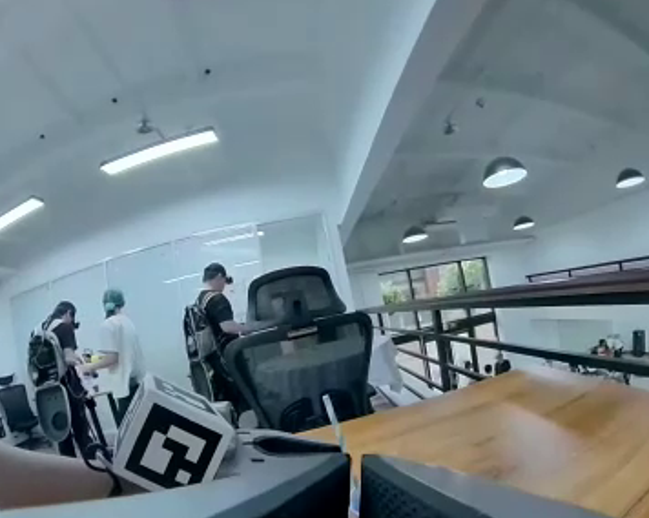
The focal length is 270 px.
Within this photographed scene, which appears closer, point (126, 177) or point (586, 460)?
point (586, 460)

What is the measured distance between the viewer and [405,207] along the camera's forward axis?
234.90 inches

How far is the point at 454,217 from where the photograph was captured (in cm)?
568.7

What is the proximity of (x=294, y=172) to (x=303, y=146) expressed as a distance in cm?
38.7

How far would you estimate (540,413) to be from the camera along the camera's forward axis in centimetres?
39.6

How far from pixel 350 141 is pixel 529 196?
542.9 centimetres

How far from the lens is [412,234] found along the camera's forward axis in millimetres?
5510

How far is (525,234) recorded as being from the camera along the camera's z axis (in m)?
5.875

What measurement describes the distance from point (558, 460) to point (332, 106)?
3.386 m

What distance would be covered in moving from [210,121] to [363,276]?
395.3 centimetres

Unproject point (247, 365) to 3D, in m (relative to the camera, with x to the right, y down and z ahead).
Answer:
(-0.269, 0.346, 0.870)

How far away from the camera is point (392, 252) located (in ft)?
19.245

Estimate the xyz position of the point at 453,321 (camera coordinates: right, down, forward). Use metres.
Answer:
(3.105, 1.433, 6.070)

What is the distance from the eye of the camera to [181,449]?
15.1 cm

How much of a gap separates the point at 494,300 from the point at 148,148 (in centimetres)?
303.7

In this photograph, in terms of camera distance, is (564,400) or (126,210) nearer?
(564,400)

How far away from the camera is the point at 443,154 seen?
15.223 feet

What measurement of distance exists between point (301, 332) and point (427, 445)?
21.42 inches

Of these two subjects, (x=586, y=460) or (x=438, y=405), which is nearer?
(x=586, y=460)

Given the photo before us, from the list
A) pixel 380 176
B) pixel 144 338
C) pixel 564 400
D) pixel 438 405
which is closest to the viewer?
pixel 564 400

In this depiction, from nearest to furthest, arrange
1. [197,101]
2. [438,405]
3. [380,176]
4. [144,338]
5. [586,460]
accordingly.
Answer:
[586,460] → [438,405] → [380,176] → [197,101] → [144,338]

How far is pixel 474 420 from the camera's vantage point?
459 millimetres

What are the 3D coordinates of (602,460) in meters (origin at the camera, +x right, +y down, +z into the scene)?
(0.399, 0.264, 0.202)
